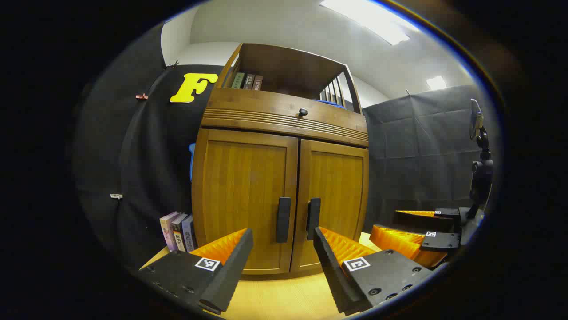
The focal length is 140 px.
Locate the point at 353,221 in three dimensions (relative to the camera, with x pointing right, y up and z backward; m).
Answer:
(0.270, -0.257, -0.450)

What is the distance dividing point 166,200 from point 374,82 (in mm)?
3047

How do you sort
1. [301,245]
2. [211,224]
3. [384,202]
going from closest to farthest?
[211,224] → [301,245] → [384,202]

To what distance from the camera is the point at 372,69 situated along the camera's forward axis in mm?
1379

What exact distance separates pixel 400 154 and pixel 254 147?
4.106ft

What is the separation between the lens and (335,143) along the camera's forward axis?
1.498 feet

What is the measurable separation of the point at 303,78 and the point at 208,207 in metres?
0.904

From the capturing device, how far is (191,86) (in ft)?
2.291

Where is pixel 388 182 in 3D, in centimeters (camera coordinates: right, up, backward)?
(94.8, -20.8, -100.6)

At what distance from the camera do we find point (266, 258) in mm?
347

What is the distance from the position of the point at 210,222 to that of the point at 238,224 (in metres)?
0.078

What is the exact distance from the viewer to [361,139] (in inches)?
18.49

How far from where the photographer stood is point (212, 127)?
13.99 inches

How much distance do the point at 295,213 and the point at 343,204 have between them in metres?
0.183

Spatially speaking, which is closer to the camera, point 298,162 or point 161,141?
point 298,162

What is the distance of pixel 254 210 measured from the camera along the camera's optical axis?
355 millimetres

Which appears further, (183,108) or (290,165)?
(183,108)

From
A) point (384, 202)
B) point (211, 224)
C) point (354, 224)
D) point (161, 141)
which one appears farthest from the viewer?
point (384, 202)

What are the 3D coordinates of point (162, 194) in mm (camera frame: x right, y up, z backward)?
(-693, -209, -582)

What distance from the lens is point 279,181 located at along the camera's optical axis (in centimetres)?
38.2

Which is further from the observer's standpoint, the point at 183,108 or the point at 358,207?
the point at 183,108

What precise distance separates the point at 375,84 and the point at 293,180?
2580 millimetres

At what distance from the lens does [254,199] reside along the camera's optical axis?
1.177 feet
